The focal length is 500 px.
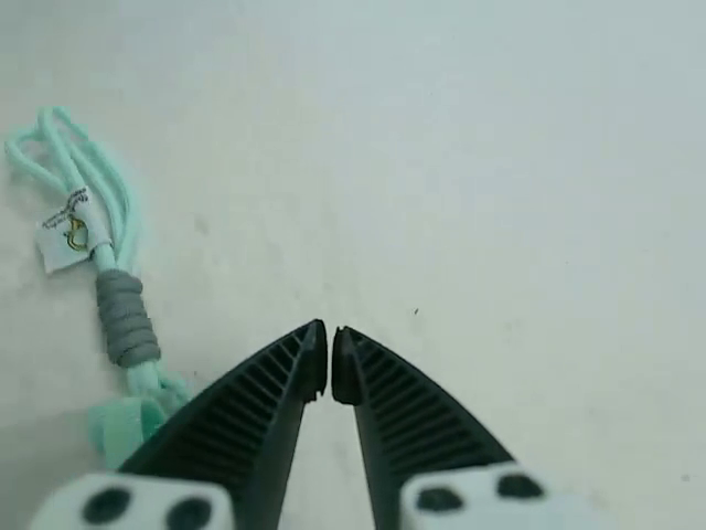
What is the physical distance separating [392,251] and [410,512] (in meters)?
0.15

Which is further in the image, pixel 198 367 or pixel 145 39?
pixel 145 39

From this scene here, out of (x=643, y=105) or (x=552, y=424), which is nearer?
(x=552, y=424)

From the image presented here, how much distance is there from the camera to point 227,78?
0.853 ft

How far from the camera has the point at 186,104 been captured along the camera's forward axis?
0.25 metres

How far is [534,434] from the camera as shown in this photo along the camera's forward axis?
17.8 centimetres

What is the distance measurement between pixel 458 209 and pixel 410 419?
140 mm

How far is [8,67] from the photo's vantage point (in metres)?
0.26

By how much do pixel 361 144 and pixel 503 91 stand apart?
8.0 cm

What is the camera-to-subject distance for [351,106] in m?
0.25

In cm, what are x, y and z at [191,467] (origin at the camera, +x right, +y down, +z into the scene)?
(-2.8, 3.4, 8.3)

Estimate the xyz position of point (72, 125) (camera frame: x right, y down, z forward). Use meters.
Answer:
(-0.139, -0.067, 0.238)

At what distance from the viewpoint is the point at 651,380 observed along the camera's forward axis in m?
0.19

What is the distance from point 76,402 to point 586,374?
0.19m

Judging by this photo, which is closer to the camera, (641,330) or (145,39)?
(641,330)

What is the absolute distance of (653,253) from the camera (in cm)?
21.1

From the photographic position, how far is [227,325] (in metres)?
0.20

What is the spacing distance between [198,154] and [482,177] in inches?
5.32

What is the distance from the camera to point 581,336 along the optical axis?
7.69 inches

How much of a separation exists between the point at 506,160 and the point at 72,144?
0.671 feet

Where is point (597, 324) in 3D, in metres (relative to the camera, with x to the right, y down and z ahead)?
(0.093, 0.023, 0.198)
